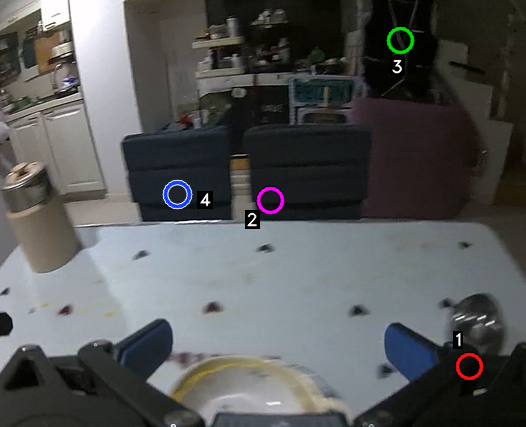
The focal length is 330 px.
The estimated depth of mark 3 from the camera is 1615 millimeters.
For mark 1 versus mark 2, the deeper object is mark 2.
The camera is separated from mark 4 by 1098 millimeters.
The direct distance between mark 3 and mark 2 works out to 1364 millimeters.
